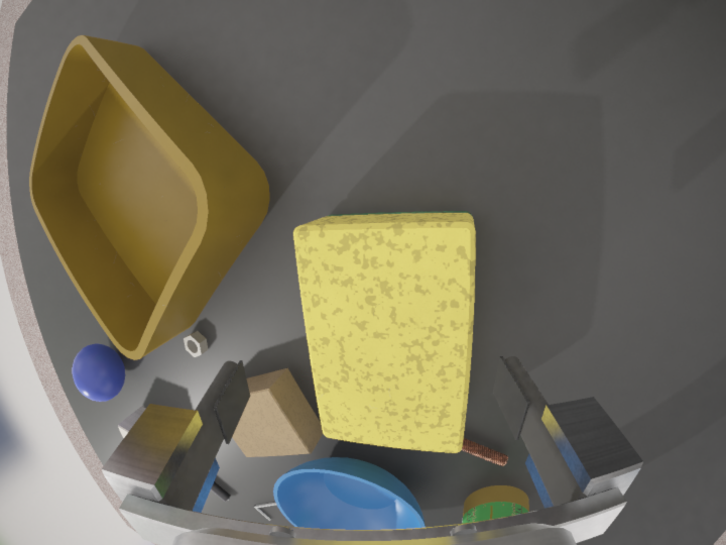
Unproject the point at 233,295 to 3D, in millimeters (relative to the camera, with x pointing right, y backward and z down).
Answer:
(-83, -211, 14)

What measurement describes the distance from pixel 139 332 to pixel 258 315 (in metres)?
0.094

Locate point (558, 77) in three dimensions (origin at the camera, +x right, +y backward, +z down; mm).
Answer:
(90, -125, -90)

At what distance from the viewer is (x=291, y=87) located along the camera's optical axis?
0.532 ft

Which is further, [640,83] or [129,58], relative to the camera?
[129,58]

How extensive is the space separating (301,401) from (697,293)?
0.821ft

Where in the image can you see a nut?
(200,342)

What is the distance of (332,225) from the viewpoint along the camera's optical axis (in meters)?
0.139

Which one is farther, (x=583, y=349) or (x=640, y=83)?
(x=583, y=349)

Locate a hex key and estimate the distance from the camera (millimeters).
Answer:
(264, 505), 279 millimeters

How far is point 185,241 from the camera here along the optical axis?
8.17 inches

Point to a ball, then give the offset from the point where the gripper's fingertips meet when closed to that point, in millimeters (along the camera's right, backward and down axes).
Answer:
(99, 372), offset (-240, -120, 51)

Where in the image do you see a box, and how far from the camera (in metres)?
(276, 418), 0.197 metres

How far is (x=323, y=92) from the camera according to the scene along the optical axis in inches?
6.26

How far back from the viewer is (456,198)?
6.17 inches

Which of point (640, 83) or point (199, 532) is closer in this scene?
point (199, 532)

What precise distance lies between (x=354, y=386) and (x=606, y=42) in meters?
0.208

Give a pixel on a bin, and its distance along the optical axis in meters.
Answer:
(140, 193), 0.209 meters

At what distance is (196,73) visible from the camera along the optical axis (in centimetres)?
17.5

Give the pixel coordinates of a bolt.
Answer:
[484,452]

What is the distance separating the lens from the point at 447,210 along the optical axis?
16.0cm

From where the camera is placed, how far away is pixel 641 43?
104 millimetres

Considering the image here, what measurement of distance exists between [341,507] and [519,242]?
24.0 cm
